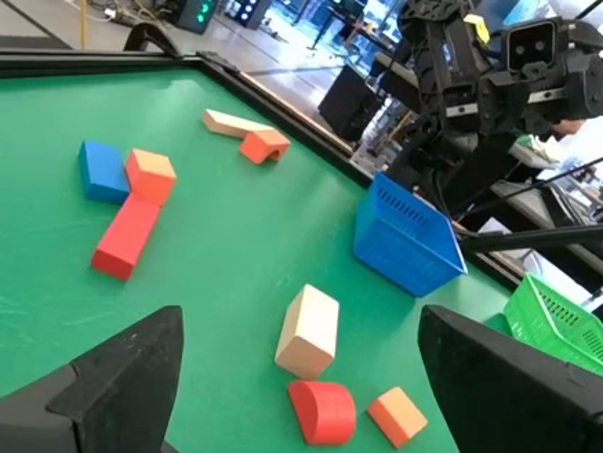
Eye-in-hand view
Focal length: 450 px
### If this shot were printed on clear film and looked at from the front, would the salmon-pink block @ column 151, row 173 appear on the right or left of the small red block @ column 322, row 401? Return JSON.
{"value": "left"}

### If this photo were rotated a quarter turn clockwise, which part would the blue bar block @ column 101, row 160 end up in, top or bottom? Return JSON.
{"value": "top"}

### After rotating the frame by 180°, which direction from the small red block @ column 322, row 401, left or right, would you look to find the salmon-pink block @ column 151, row 173? Return JSON.
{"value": "right"}

### The blue bar block @ column 101, row 160 should sit in the middle of the final image. Adding canvas is not allowed, only trimming: which side, left or right? Return JSON.
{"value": "right"}

